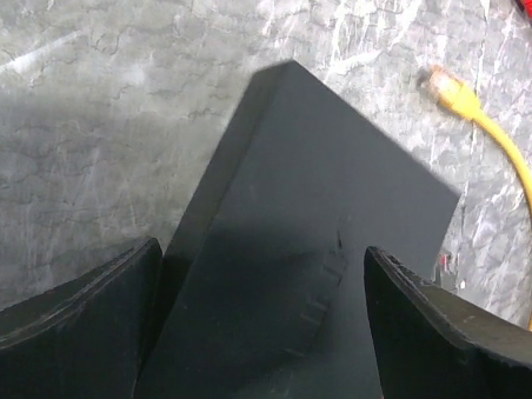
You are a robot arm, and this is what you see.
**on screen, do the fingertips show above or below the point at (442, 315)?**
above

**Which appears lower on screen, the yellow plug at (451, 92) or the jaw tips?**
the jaw tips

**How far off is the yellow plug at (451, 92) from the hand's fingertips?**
about 15.1 cm

